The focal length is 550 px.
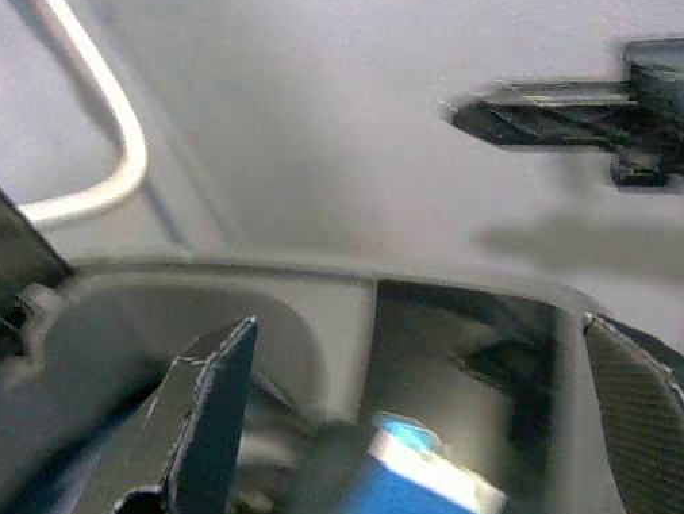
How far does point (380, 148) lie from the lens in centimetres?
65.2

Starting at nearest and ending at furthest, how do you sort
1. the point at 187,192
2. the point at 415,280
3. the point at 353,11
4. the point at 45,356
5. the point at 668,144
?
the point at 668,144, the point at 415,280, the point at 45,356, the point at 353,11, the point at 187,192

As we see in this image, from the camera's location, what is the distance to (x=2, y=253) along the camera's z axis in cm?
37.9

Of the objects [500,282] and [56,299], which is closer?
[500,282]

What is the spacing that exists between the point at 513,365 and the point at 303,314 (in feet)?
0.403

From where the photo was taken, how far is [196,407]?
0.078 meters

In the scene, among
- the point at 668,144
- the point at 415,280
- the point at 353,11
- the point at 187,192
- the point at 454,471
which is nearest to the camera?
the point at 454,471

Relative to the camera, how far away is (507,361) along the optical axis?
246 mm

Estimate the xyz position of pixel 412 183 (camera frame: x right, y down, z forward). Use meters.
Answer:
(0.085, -0.089, 0.661)

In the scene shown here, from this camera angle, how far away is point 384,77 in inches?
23.72

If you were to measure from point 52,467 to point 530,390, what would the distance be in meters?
0.327

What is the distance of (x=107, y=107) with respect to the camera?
2.213 feet

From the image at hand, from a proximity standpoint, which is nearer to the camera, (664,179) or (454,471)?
(454,471)

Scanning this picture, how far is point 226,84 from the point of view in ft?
2.261

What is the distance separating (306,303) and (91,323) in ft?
0.559

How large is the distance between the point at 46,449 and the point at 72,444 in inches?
0.68

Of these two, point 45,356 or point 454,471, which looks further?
point 45,356

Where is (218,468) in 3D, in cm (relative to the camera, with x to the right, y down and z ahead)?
(-1.9, 3.2, 8.3)

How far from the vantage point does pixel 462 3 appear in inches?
20.91

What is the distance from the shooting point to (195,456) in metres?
0.075

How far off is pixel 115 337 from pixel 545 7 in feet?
1.533

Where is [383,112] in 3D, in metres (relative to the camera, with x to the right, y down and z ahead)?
(0.047, -0.164, 0.626)

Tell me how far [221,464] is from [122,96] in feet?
1.981
